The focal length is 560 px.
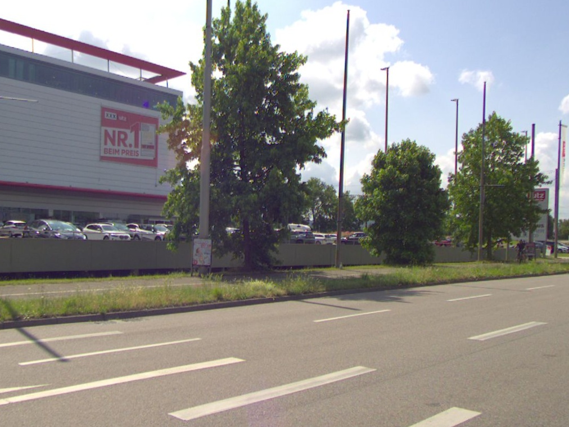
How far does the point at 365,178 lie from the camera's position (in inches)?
1293

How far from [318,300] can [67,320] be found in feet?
22.3

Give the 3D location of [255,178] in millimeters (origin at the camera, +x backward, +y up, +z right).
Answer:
(-21647, 1297, -1150)

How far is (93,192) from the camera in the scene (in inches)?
2992

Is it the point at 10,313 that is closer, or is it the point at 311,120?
the point at 10,313

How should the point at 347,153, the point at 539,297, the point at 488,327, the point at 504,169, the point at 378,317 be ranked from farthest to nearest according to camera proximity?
1. the point at 504,169
2. the point at 347,153
3. the point at 539,297
4. the point at 378,317
5. the point at 488,327

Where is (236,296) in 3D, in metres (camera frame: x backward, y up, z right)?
(-13.41, -1.91, -1.17)

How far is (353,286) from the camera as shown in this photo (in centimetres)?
1724

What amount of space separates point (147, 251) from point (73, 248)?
153 inches

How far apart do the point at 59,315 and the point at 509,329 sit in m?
7.81

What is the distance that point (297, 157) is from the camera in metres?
20.7

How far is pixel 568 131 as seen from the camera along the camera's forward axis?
52825mm

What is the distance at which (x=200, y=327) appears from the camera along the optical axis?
9615mm

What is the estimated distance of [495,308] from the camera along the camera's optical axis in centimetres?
1322

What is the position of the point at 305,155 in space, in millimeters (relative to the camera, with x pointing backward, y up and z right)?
(-23619, 2276, 785)

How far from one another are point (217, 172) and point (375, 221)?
43.2 ft

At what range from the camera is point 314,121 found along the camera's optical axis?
21.8 m

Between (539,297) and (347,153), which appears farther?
(347,153)

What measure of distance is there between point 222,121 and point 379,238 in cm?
1360

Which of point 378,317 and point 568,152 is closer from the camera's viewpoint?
point 378,317

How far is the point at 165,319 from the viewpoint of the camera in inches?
416

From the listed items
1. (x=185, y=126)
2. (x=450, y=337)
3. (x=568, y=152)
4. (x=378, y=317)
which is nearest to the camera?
(x=450, y=337)

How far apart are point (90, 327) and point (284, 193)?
1143cm
